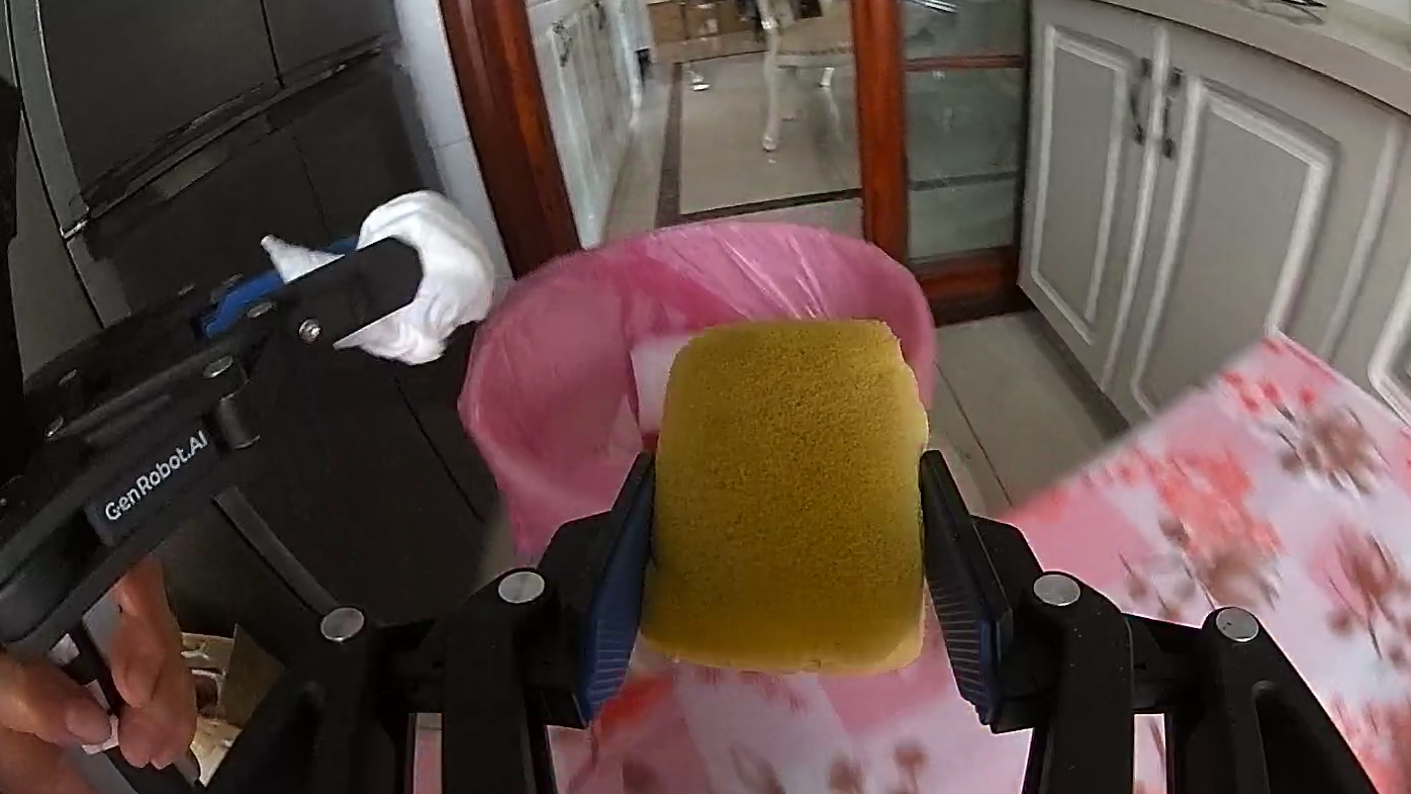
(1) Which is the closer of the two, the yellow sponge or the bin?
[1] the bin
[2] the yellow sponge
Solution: [2] the yellow sponge
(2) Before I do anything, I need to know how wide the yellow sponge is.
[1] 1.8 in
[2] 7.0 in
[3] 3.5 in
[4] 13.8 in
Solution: [1] 1.8 in
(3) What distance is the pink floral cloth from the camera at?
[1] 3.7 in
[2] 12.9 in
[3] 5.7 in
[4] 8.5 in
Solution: [4] 8.5 in
